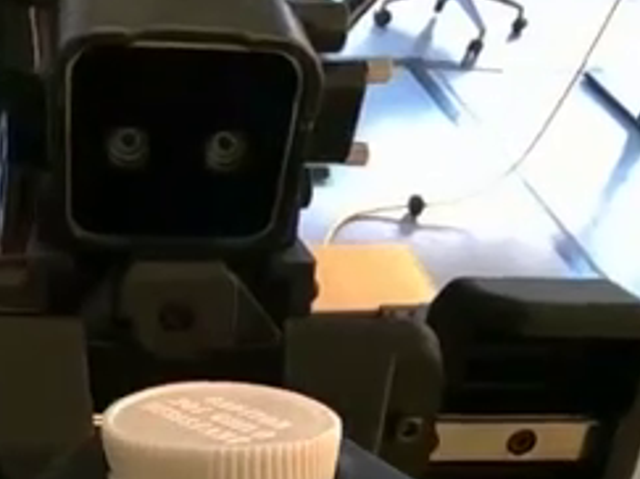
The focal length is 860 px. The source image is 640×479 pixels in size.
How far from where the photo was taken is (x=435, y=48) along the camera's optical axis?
3.574 meters

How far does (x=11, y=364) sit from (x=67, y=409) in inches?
0.47

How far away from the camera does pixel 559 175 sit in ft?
9.797

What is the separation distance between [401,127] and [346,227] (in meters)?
0.665

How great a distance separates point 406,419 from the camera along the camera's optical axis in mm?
157

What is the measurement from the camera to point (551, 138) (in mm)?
3182

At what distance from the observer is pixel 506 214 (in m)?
2.725

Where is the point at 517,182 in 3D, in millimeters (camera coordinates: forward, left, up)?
(2887, -596, 168)

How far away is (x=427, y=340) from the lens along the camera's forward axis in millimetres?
160

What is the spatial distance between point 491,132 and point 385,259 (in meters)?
2.376

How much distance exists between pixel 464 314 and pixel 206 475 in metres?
0.096

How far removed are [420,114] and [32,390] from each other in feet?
9.951

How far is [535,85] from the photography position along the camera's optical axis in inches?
137.83

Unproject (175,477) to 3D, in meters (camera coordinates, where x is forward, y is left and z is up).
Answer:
(0.082, 0.014, -0.024)

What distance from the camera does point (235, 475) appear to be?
0.270 feet

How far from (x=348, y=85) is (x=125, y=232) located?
6.0 cm

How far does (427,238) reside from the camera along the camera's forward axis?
2518 millimetres

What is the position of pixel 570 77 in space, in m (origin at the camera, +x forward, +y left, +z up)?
(3.552, -0.911, 0.598)
